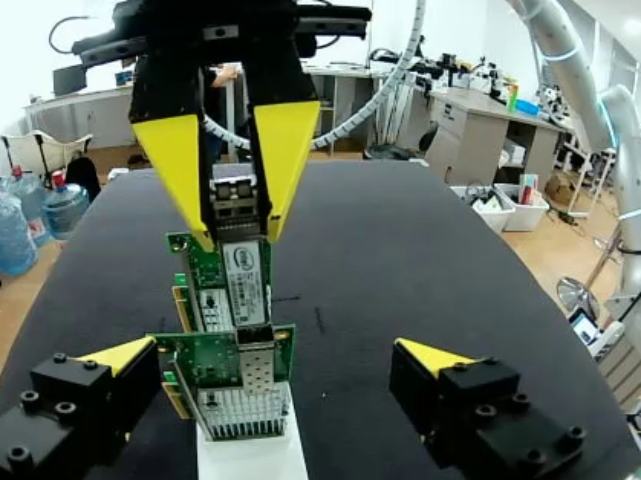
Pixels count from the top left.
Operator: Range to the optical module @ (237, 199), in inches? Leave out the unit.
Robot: 4.6
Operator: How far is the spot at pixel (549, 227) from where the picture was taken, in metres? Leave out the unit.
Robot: 2.144
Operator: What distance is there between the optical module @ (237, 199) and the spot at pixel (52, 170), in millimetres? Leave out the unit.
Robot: 2067
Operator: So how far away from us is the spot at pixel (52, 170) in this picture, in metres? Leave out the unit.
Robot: 1.408
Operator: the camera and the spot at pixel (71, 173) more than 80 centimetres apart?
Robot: Yes
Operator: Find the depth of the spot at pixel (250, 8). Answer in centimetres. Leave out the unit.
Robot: 12.2
